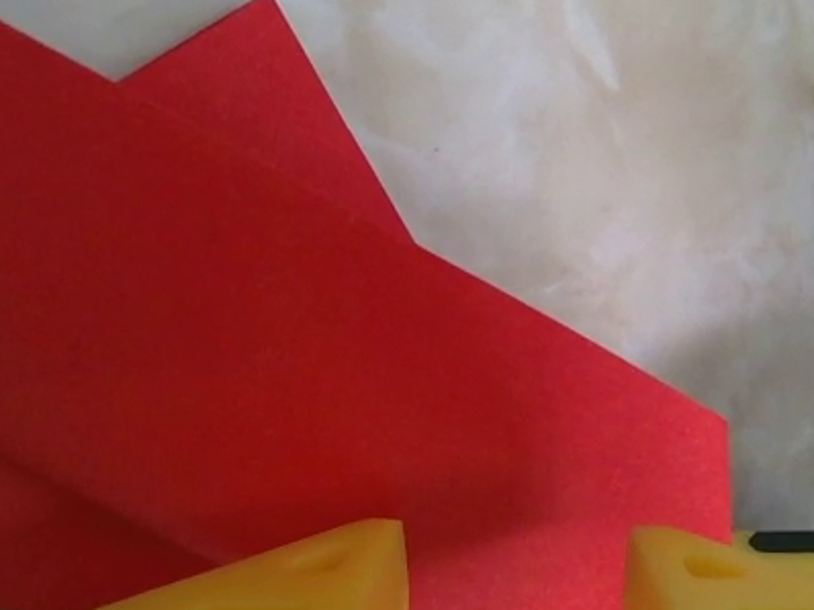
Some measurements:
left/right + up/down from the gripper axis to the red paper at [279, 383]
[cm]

Go 2.7 centimetres left and 2.0 centimetres up.

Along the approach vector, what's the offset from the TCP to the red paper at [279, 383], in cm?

Something like 0.6 centimetres.

